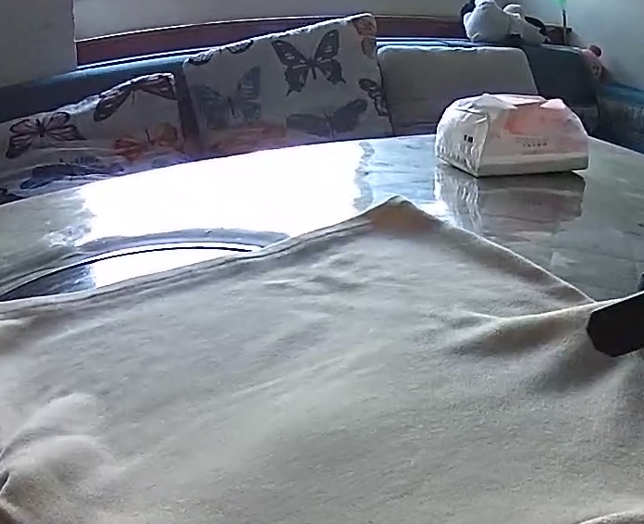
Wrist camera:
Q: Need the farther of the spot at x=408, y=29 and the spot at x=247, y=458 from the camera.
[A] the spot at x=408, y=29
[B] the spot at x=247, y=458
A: A
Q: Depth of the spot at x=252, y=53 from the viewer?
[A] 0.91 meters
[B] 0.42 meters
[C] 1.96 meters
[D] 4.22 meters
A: C
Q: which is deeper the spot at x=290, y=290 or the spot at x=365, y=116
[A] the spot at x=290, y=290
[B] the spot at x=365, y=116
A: B
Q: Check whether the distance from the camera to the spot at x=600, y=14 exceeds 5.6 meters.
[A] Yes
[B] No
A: B
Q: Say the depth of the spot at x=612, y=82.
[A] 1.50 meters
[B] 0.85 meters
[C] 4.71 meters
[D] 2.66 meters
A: D
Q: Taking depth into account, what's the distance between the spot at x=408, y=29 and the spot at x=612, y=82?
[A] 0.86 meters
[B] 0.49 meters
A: A
